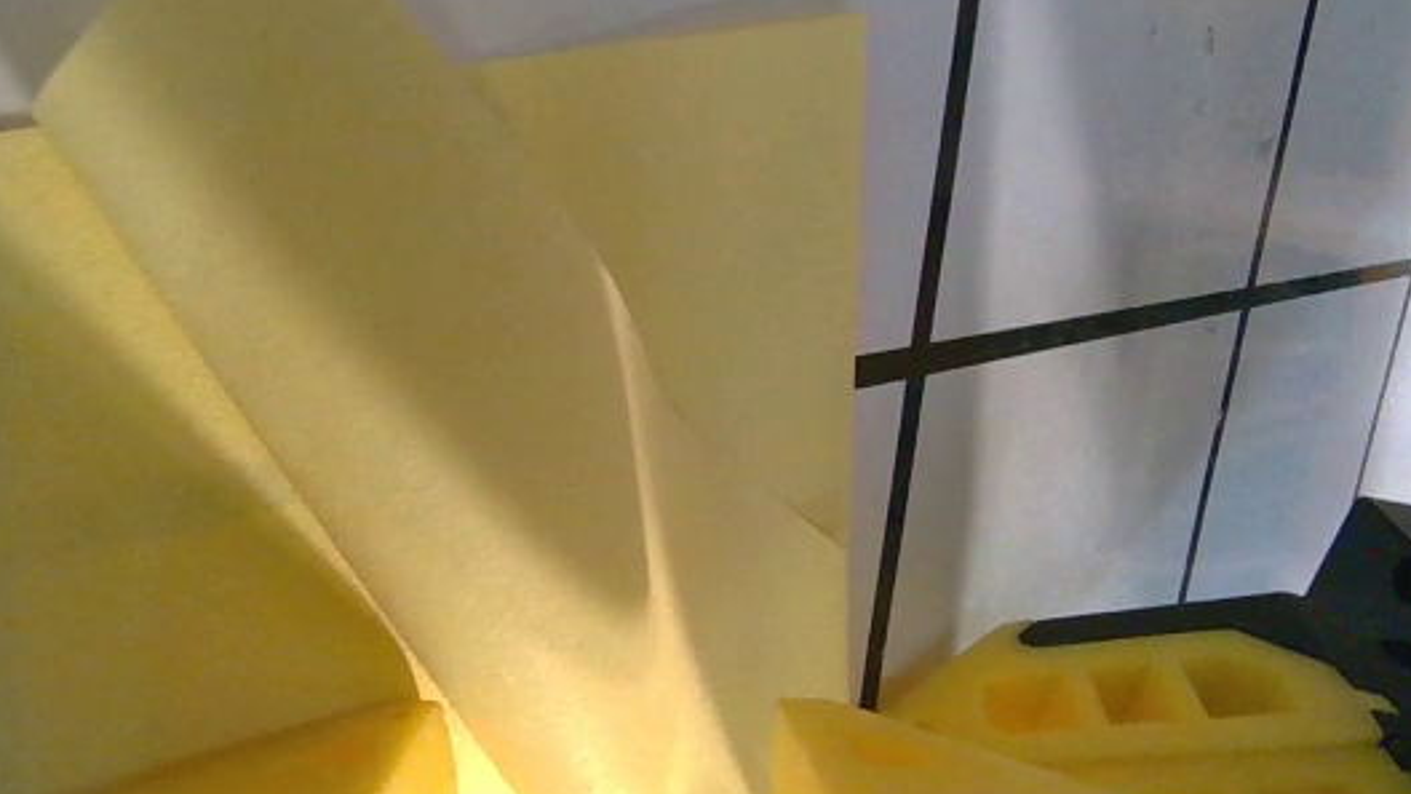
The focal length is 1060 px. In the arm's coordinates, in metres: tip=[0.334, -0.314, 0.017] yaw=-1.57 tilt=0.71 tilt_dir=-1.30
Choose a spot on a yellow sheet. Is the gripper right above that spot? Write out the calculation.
Yellow sheet: pixel (81, 482)
Going straight down, the gripper lands at: (583, 735)
Error right in the image: about -0.037 m
Error up in the image: about 0.032 m
Image right, in the arm's axes = (cos(yaw), sin(yaw)) = (cos(-1.57), sin(-1.57)) = (0.001, -1.000)
Image up, in the arm's axes = (-sin(yaw), cos(yaw)) = (1.000, 0.001)
Move = error right * image right + error up * image up = -0.037 * (0.001, -1.000) + 0.032 * (1.000, 0.001) = (0.032, 0.037) m
Target = tip + move = (0.334, -0.314) + (0.032, 0.037) = (0.366, -0.277) m
Distance to move = sqrt(0.032^2 + 0.037^2) = 0.049 m
Lined up (within 0.02 m)? 0.049 >= 0.02, so no
